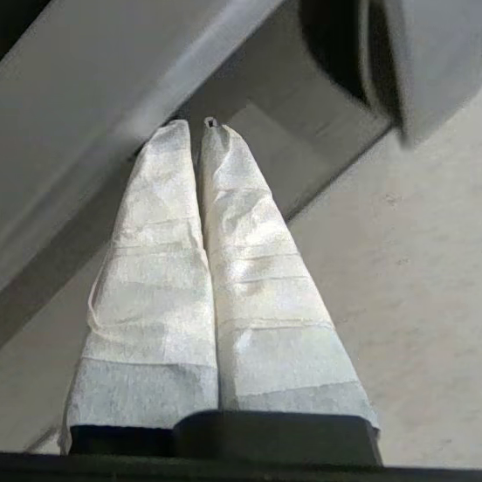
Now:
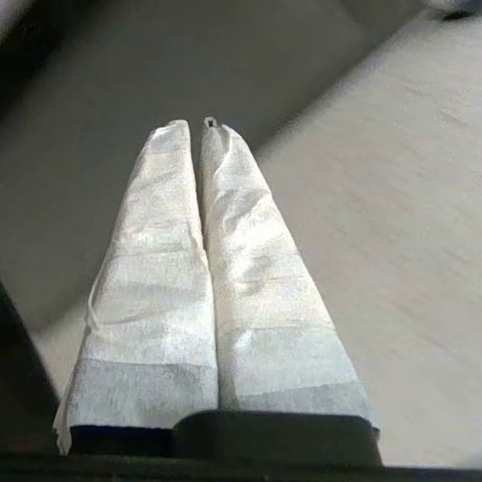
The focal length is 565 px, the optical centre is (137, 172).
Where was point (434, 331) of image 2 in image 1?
[405, 411]
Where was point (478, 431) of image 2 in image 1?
out of view
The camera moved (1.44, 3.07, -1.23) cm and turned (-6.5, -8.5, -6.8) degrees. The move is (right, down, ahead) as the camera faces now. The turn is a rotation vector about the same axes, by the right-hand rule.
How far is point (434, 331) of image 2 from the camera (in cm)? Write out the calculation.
Same point in image 1: (405, 411)
Lens distortion: small
With the camera's turn undone = (405, 411) rotated by (6.5, 8.5, 6.8) degrees = (472, 390)
Shift in y = 390 - 331 = 59 px
Pixels from centre = 390 - 172 = 218 px
Depth = (focal length * move down - pixels from centre * move ahead) / shift = (565 * 3.07 - 218 * (-1.23)) / 59 = (1734.55 - (-268.14)) / 59 = 2002.69 / 59 = 33.9 cm
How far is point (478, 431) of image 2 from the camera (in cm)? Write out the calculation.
Same point in image 1: out of view, so can't triangulate
Estimated depth ≈ 31.7 cm
